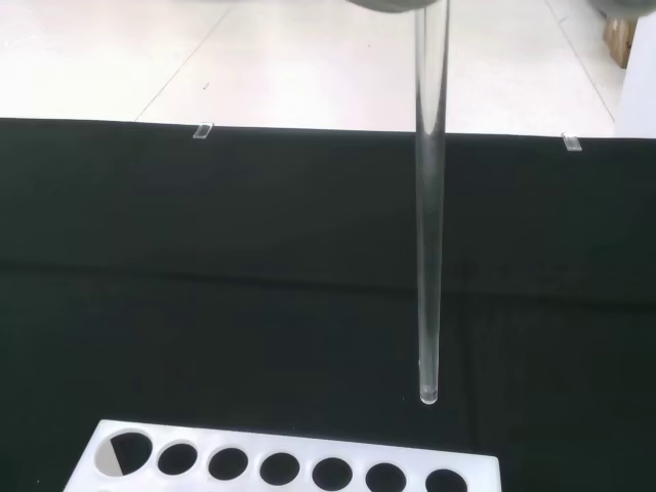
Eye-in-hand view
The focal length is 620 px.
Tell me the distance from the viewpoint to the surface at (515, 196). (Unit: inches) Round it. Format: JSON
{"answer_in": 29}
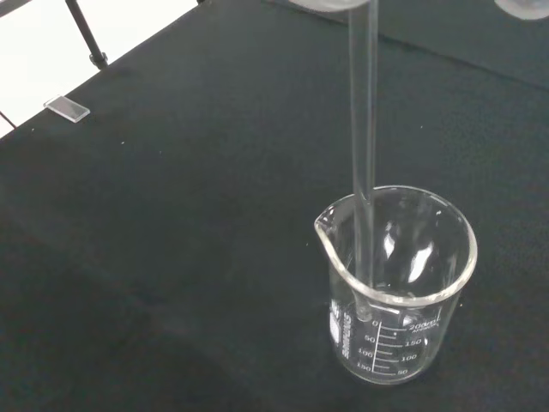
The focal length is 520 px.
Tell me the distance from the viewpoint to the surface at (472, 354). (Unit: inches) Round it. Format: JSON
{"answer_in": 12}
